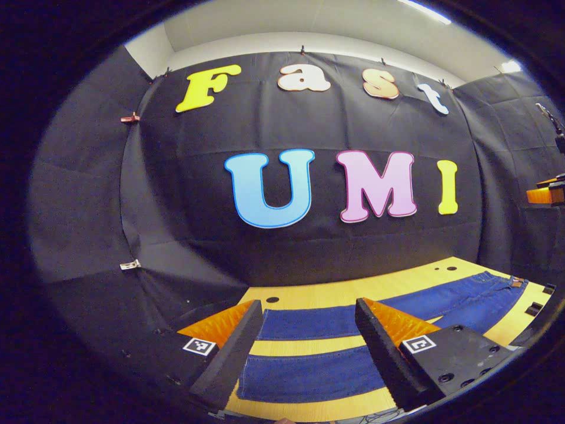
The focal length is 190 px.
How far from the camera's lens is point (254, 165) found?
66.3cm

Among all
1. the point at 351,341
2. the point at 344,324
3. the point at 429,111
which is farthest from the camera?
the point at 429,111

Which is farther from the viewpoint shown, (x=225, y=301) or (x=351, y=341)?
(x=225, y=301)

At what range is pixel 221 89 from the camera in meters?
0.652

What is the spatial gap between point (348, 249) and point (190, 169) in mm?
742

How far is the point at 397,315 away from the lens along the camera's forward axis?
95 millimetres

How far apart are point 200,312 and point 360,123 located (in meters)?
1.143

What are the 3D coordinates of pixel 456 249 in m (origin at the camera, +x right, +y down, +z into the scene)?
(0.990, 0.248, 0.716)

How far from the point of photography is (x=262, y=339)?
0.423m

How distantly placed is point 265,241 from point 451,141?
111.5cm

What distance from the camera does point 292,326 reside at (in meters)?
0.481

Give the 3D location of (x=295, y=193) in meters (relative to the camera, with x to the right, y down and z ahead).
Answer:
(0.047, -0.077, 0.679)

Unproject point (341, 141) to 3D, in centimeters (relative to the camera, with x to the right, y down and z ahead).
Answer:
(22.2, -31.6, 66.0)

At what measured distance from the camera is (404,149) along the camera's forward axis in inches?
25.54

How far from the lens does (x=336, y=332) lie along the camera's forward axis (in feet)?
1.376

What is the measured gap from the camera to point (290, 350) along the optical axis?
14.50 inches

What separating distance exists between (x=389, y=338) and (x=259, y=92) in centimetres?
90.0

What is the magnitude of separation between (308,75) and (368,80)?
301 mm

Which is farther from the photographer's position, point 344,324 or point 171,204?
point 171,204

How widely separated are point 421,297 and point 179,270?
0.976m

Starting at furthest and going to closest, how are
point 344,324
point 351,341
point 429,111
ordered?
point 429,111 → point 344,324 → point 351,341

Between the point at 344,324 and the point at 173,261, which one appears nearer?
the point at 344,324

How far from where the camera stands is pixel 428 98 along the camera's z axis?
617 millimetres
